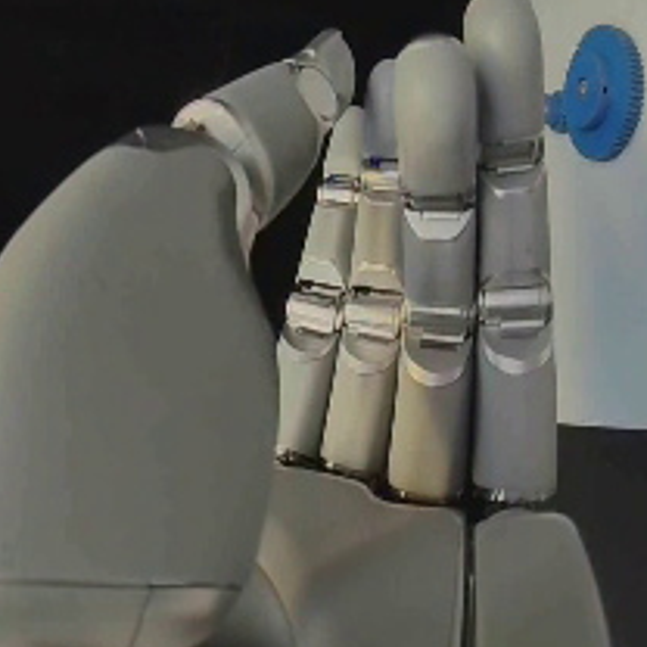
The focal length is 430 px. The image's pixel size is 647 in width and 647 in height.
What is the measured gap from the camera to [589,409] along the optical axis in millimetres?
234

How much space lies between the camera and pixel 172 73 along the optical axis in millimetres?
568

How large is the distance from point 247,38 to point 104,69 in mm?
247

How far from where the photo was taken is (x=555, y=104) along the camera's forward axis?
0.771 ft

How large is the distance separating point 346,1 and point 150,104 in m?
0.34

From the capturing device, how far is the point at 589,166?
224 mm

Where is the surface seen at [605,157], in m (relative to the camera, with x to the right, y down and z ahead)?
(0.159, -0.064, 0.202)

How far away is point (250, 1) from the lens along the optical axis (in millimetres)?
578

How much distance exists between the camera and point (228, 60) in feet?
1.86

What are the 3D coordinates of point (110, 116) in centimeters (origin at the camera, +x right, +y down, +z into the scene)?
(-32.9, -25.3, 56.2)

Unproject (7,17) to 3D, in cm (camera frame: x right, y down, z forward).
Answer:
(-62.6, -47.6, 58.5)

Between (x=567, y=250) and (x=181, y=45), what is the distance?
58.5 centimetres

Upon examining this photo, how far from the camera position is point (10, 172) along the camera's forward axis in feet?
1.83

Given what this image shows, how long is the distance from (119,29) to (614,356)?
2.437ft

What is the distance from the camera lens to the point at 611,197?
0.21m

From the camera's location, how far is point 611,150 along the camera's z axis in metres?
0.20

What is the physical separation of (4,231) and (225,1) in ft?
1.57
